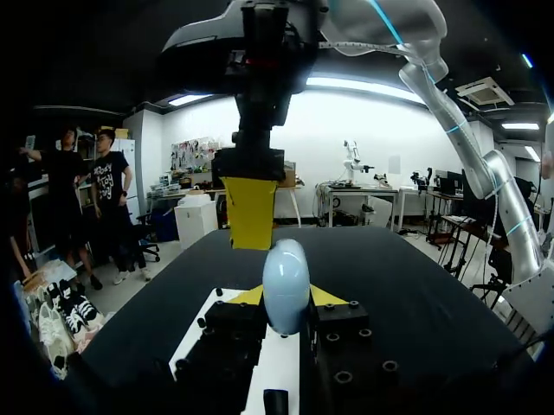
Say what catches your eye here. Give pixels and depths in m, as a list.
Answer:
- pale blue case [286,286]: 0.087 m

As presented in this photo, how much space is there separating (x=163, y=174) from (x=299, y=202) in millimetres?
2884

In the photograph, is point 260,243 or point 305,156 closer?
point 260,243

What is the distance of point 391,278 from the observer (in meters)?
0.325

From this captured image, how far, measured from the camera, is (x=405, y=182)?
2874 mm

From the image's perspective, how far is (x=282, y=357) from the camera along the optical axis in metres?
0.171

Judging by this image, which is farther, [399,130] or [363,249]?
[399,130]

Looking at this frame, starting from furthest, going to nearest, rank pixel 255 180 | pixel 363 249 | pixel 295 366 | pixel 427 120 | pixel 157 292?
1. pixel 427 120
2. pixel 363 249
3. pixel 157 292
4. pixel 295 366
5. pixel 255 180

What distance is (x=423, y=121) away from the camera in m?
2.600

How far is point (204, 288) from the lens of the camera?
31.5 centimetres

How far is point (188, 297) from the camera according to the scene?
281mm

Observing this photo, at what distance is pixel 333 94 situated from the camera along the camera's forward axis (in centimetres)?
266.3

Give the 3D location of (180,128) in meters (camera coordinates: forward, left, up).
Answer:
(2.903, 2.216, 1.819)

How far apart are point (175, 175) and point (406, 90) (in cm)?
459.9

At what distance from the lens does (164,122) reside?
2.878 m

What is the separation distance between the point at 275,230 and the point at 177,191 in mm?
2807

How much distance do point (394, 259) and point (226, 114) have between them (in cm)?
345.7

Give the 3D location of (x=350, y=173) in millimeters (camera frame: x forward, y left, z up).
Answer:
(2591, -910, 670)
